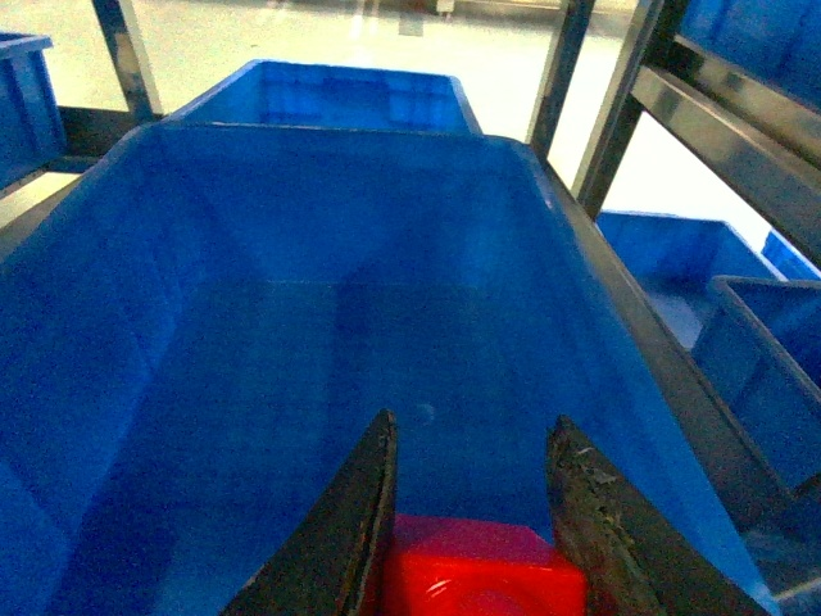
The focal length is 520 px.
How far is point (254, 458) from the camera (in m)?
0.378
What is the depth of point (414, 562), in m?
0.074
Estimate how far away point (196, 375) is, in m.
0.430
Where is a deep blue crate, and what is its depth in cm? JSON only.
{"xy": [266, 93], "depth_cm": 83.1}
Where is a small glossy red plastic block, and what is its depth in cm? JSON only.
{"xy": [449, 567], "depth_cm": 7.3}
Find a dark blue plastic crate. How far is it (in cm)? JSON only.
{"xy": [237, 289], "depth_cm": 51.2}
